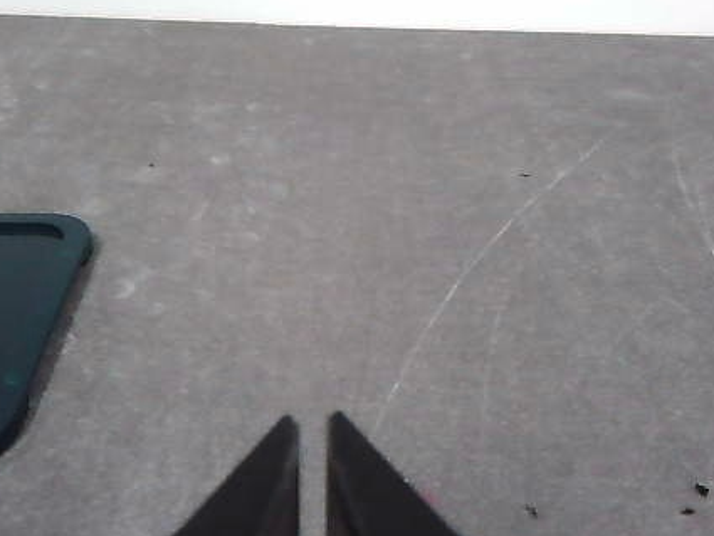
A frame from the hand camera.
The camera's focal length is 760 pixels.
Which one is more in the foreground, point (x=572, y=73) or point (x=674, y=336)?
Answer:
Point (x=674, y=336).
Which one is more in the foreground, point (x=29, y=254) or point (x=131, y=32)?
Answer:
Point (x=29, y=254).
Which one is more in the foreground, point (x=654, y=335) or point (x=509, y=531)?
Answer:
Point (x=509, y=531).
